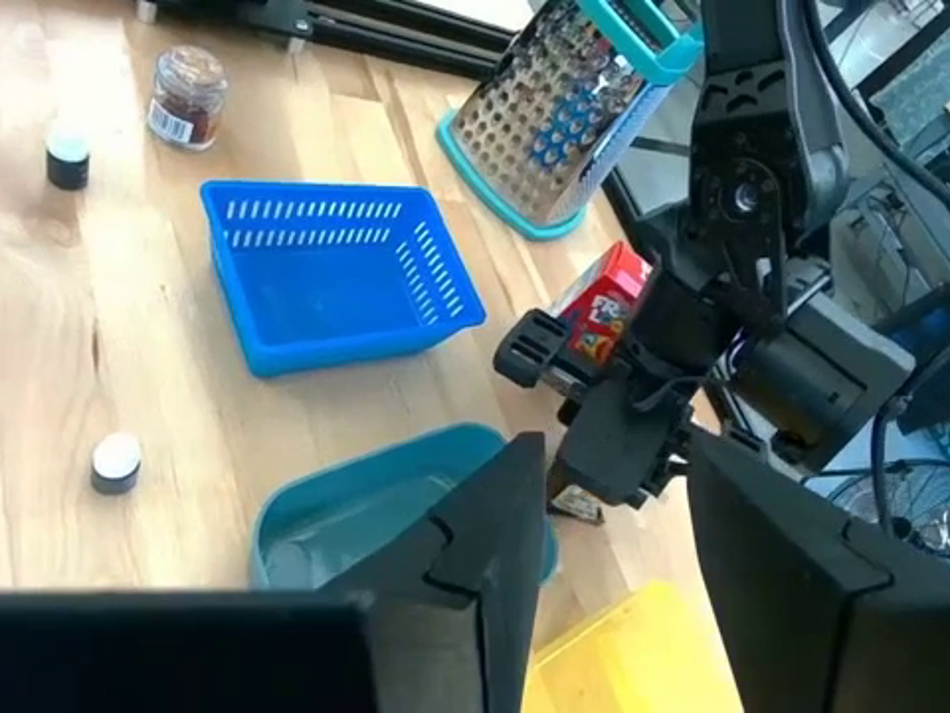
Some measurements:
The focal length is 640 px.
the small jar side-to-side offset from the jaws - Left 24.0 centimetres.
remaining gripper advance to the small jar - 33.0 centimetres.
